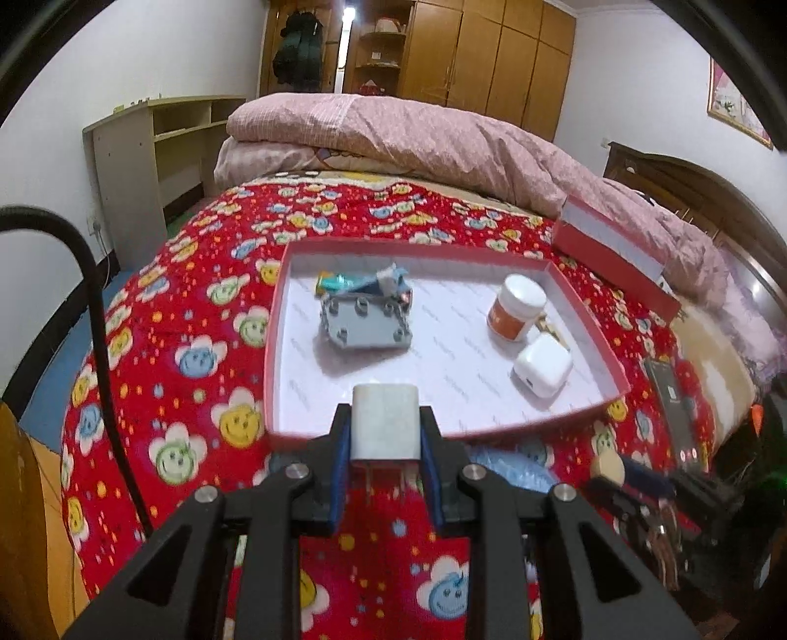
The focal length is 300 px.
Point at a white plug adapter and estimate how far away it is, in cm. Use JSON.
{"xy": [386, 411], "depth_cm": 10.4}
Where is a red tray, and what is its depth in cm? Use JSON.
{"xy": [273, 345], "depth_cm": 18.0}
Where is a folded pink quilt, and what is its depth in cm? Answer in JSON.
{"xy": [394, 133], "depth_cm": 61.9}
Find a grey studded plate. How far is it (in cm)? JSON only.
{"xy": [367, 328], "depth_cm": 21.5}
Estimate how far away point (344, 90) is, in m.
2.349
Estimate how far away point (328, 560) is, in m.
0.126
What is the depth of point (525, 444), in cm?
18.4
